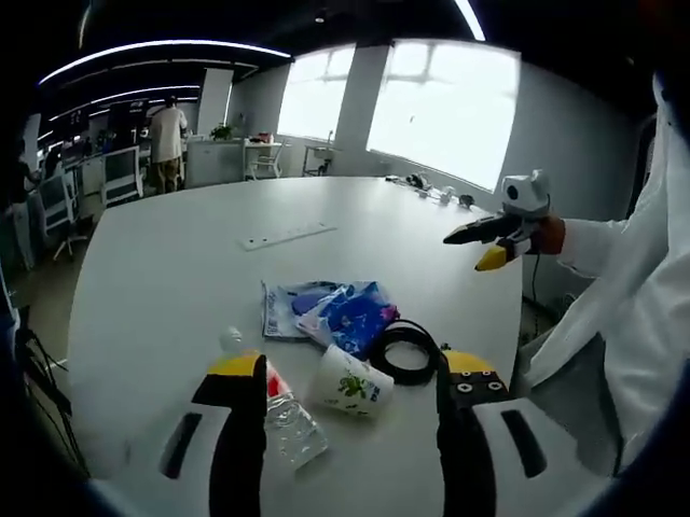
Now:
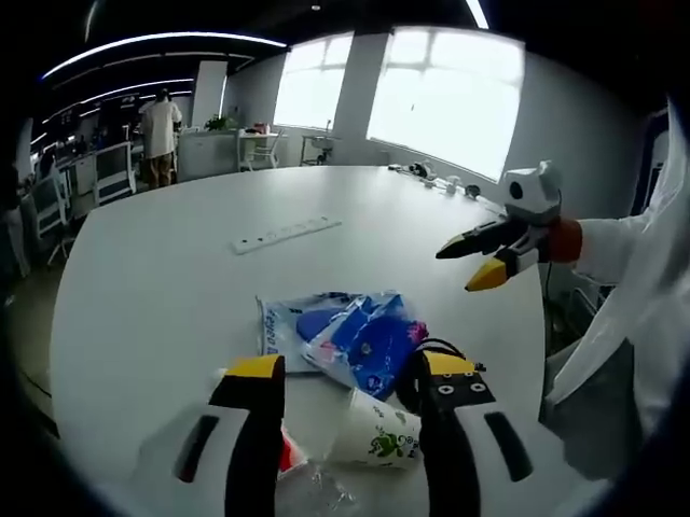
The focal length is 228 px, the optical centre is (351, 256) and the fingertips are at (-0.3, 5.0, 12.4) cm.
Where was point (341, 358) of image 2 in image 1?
[325, 326]
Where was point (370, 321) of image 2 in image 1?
[348, 300]
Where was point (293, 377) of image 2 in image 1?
[288, 342]
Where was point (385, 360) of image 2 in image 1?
[360, 330]
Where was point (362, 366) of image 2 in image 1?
[342, 334]
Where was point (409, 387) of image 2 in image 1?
[380, 355]
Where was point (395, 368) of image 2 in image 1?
[368, 337]
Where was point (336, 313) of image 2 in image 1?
[324, 297]
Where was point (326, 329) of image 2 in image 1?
[315, 307]
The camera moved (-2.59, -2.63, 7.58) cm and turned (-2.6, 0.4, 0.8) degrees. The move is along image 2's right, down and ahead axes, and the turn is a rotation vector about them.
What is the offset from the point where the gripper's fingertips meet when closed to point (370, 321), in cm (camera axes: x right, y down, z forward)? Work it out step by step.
Same point in image 1: (348, 300)
Lens distortion: small
Corrected for the turn = (348, 300) rotated by (2.6, -0.4, -0.8) degrees = (347, 289)
Disparity in y = 289 - 321 = -32 px
Pixels from centre = 289 - 256 = 33 px
Depth = (focal length × move down - pixels from centre × move ahead) / disparity = (228 × (-2.63) - 33 × 7.58) / (-32) = (-599.64 - 250.14) / (-32) = -849.78 / (-32) = 26.6 cm
Right of the camera ≈ 2.2 cm
Down from the camera ≈ 7.8 cm
Offset = (right, down, depth) - fingertips = (2.2, 7.8, 26.6) - (-0.3, 5.0, 12.4) = (2.5, 2.8, 14.2) cm
Would closing now pinch that exact spot? no
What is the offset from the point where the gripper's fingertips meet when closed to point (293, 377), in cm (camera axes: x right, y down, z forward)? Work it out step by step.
Same point in image 1: (288, 342)
Lens distortion: too large to triangulate
Estimated depth ≈ 22.0 cm
Right of the camera ≈ -6.4 cm
Down from the camera ≈ 13.3 cm
Offset = (right, down, depth) - fingertips = (-6.4, 13.3, 22.0) - (-0.3, 5.0, 12.4) = (-6.1, 8.3, 9.6) cm
Would closing now pinch that exact spot? no
